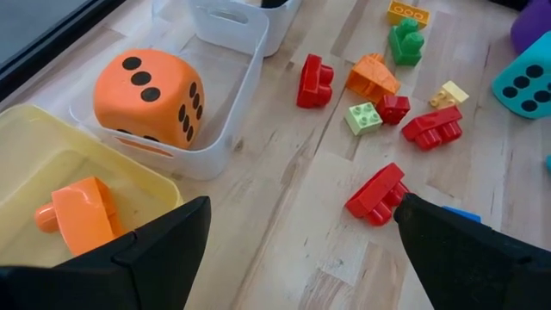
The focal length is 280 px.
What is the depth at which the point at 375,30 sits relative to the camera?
442 mm

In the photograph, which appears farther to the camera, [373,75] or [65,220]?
[373,75]

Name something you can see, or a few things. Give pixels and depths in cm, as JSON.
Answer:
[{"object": "orange block", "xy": [81, 213], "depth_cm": 24.6}]

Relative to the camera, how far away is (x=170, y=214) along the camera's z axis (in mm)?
87

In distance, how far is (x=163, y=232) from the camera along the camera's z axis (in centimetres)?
7.4

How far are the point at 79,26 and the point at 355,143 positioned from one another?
40.0cm

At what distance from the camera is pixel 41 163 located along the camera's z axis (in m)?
0.296

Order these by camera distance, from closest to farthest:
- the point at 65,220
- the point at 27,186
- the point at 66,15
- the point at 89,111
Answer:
1. the point at 65,220
2. the point at 27,186
3. the point at 89,111
4. the point at 66,15

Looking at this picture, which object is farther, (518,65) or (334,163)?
(518,65)

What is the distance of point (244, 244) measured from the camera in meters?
0.278

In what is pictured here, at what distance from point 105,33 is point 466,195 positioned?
518mm

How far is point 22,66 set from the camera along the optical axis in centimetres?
33.3

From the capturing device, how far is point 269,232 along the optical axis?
0.936 ft

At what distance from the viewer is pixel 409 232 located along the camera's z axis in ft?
0.316

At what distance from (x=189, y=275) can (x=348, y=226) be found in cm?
23.4

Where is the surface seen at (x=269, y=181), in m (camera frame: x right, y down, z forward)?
(-0.009, 0.026, 0.311)

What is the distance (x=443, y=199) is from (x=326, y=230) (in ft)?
0.477

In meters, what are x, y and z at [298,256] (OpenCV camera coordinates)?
(0.020, 0.098, 0.277)
